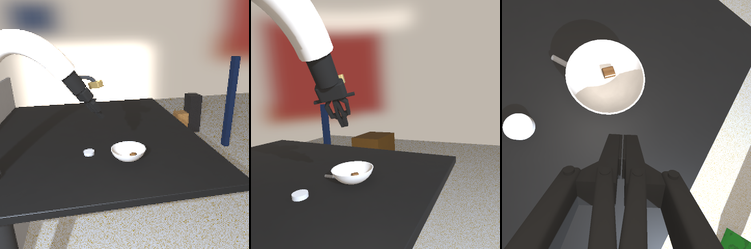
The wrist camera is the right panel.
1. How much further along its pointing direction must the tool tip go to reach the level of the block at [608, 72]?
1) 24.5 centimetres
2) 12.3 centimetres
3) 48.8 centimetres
1
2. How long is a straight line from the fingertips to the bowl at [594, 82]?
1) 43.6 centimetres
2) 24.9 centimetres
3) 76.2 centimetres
2
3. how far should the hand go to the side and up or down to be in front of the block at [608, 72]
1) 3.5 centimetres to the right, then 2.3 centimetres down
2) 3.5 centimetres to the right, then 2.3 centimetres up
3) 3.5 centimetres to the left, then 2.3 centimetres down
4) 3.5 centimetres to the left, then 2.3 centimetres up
4
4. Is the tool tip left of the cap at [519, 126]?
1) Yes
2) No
2
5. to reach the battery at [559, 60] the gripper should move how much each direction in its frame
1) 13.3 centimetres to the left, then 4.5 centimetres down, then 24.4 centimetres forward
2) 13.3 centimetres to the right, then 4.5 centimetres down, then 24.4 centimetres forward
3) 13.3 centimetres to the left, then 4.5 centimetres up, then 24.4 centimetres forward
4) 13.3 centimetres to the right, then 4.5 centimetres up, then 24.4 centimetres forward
3
